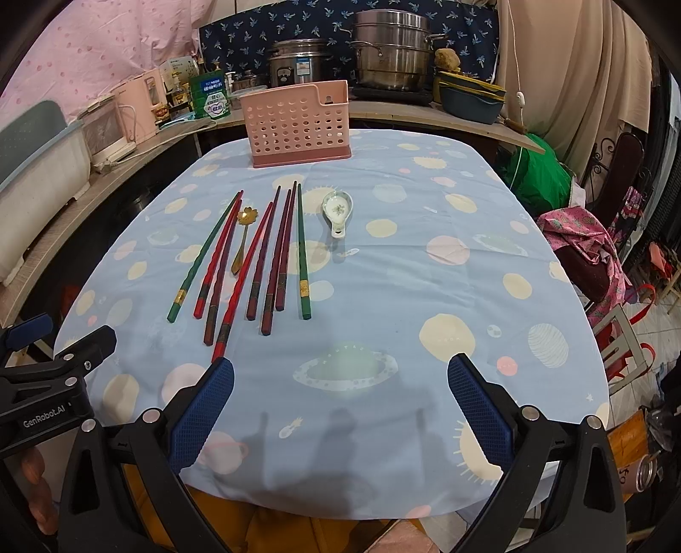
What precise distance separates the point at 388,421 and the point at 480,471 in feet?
0.259

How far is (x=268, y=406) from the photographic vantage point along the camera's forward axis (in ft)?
0.558

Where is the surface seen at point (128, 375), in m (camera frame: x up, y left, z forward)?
(-0.086, 0.204, 0.179)

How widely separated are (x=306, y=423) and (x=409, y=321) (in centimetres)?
11.5

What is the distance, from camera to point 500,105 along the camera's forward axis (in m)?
0.578

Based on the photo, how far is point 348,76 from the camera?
97.1 centimetres

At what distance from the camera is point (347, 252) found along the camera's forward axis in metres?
0.271

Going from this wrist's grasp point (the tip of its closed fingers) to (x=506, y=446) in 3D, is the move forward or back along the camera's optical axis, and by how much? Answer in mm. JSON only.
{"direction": "back", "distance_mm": 72}

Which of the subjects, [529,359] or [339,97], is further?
[339,97]

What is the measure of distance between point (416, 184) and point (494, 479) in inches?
14.81

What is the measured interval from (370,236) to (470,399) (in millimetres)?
222

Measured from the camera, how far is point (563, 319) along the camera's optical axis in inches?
7.84

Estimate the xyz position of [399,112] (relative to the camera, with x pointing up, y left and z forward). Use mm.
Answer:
(496, -164, 624)

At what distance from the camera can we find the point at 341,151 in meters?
0.434

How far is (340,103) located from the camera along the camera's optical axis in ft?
1.199

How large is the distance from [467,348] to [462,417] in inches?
2.32

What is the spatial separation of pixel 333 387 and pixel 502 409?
0.426 ft

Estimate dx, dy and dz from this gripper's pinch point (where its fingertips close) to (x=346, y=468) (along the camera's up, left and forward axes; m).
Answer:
(-0.081, -0.001, 0.011)

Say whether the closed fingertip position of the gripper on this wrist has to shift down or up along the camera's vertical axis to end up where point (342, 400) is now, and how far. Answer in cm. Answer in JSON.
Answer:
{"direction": "down", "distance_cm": 4.4}

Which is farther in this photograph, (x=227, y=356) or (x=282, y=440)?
(x=227, y=356)

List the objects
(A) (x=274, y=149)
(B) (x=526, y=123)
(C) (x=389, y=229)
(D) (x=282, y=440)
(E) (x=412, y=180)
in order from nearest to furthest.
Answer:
(D) (x=282, y=440) → (C) (x=389, y=229) → (E) (x=412, y=180) → (A) (x=274, y=149) → (B) (x=526, y=123)

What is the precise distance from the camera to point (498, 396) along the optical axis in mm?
75

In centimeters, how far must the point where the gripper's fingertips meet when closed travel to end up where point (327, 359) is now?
6.9

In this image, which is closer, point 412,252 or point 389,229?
point 412,252

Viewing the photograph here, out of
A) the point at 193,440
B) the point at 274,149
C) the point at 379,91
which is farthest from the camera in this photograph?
the point at 379,91

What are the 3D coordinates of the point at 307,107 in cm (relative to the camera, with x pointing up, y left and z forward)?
(29.6, 5.7, 36.4)

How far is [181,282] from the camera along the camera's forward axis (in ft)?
0.838
